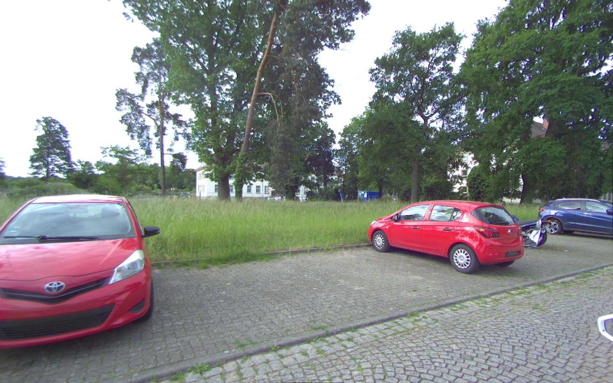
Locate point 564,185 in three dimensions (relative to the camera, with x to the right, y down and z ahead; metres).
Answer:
(35.98, -1.16, 44.21)

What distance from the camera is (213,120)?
2896cm

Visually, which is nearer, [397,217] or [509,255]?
[509,255]

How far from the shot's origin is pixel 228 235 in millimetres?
8170

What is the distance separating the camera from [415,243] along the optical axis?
7.76 m

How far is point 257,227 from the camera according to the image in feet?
29.8

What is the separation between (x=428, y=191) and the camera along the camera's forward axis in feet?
128

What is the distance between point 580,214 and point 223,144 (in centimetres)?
2463

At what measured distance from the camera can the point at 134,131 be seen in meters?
42.5

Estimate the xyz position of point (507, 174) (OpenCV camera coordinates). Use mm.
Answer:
(20869, -1962, 33047)

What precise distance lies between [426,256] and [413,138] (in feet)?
70.6

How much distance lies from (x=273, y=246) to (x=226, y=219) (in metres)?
1.46

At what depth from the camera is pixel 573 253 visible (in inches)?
343

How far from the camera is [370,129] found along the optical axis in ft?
103

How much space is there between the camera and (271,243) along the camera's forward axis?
27.4 ft

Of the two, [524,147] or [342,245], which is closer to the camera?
[342,245]

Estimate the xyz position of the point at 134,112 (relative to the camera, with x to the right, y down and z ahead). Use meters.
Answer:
(-23.70, -10.66, 42.78)

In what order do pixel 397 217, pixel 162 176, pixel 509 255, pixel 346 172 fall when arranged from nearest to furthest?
pixel 509 255 < pixel 397 217 < pixel 162 176 < pixel 346 172

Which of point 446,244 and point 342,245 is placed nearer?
point 446,244

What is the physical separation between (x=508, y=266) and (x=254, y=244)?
6061mm

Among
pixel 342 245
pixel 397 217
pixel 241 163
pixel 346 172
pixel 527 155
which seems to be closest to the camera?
pixel 397 217

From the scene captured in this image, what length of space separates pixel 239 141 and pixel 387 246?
79.9 feet

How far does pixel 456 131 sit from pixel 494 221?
1041 inches
